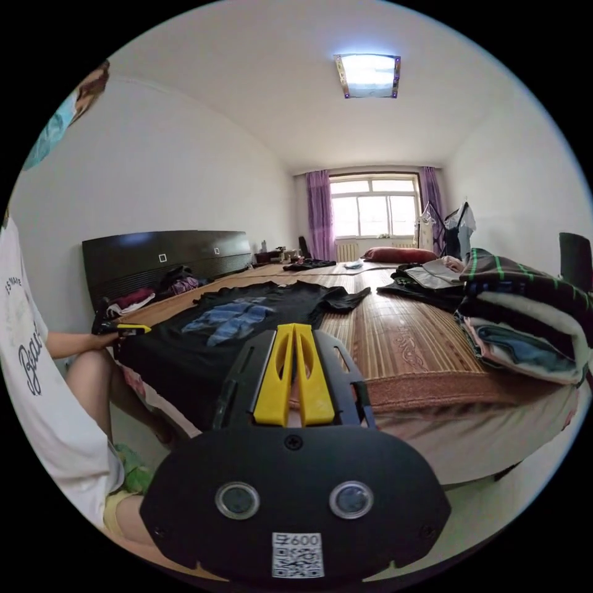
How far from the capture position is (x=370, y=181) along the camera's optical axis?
4.410 metres

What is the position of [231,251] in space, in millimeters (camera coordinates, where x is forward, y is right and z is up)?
(2553, -990, 811)

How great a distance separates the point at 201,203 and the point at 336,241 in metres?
4.274

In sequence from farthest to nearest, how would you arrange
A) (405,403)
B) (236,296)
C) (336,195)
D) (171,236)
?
(336,195)
(171,236)
(236,296)
(405,403)

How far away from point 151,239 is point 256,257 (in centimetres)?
200.0

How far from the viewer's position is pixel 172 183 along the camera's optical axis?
152.3cm

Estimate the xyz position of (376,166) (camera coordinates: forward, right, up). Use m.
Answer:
(4.054, 2.540, 4.260)

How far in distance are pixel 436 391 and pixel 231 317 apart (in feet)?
2.365

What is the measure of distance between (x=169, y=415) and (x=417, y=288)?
3.482 feet

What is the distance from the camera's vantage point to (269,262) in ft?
10.408

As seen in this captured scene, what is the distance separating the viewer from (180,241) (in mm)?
1715

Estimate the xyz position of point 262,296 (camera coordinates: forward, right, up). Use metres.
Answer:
(1.000, -0.191, 0.039)

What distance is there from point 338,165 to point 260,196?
3.015m

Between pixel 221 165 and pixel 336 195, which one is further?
pixel 336 195

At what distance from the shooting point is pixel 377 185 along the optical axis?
14.398 feet

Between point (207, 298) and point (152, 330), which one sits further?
point (207, 298)

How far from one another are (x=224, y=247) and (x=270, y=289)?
173.9 cm

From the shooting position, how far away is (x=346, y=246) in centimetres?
521.2

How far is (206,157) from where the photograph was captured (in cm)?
190.3

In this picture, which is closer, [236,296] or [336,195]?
[236,296]

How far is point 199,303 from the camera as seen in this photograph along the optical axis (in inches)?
37.85

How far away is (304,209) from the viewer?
517.2cm

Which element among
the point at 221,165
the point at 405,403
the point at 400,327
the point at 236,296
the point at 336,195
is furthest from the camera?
the point at 336,195
